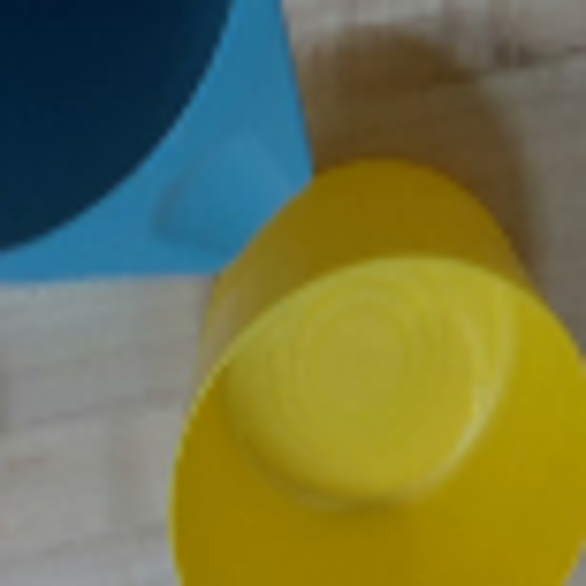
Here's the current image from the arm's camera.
How far is the surface at (551, 133) away from the yellow bowl at (391, 460)? In m, please. Digits only. If something is missing from the image, reply N/A.
Answer:
0.089
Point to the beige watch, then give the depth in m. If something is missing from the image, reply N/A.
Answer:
N/A
